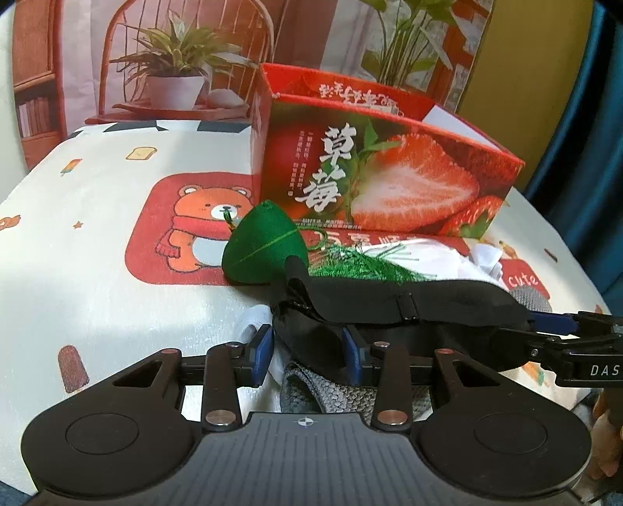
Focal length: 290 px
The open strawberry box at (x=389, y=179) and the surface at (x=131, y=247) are 25 cm apart.
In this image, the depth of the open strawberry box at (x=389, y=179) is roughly 26 cm.
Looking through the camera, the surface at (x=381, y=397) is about 7 cm away.
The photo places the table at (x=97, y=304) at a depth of 18 cm.
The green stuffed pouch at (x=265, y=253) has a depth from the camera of 18 cm.
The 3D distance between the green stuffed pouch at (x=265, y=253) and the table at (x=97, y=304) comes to 14 cm.
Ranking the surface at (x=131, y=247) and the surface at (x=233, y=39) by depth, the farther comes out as the surface at (x=233, y=39).
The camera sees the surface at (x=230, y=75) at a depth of 53 cm.
